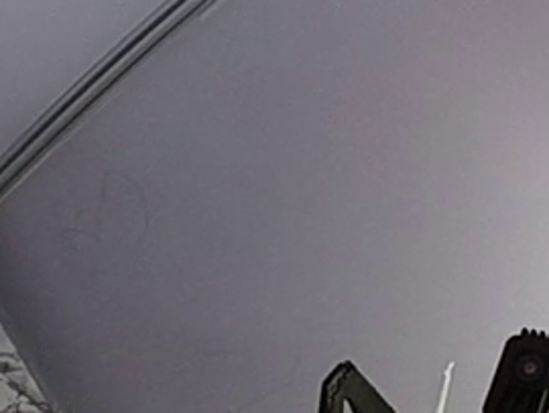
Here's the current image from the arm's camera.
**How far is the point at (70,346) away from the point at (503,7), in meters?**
0.709 m

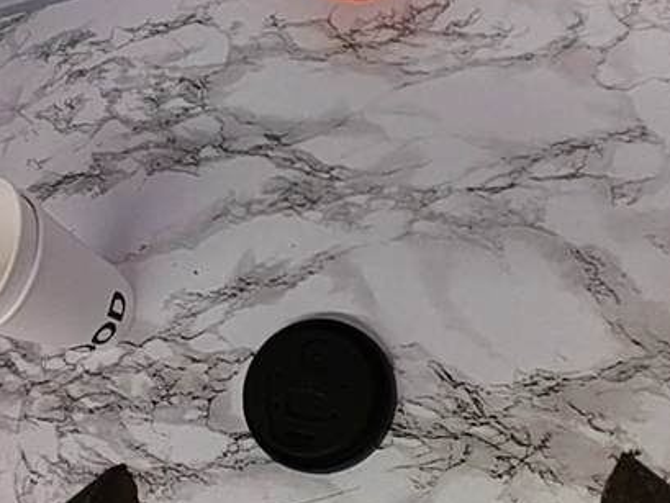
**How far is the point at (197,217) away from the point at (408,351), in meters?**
0.176 m

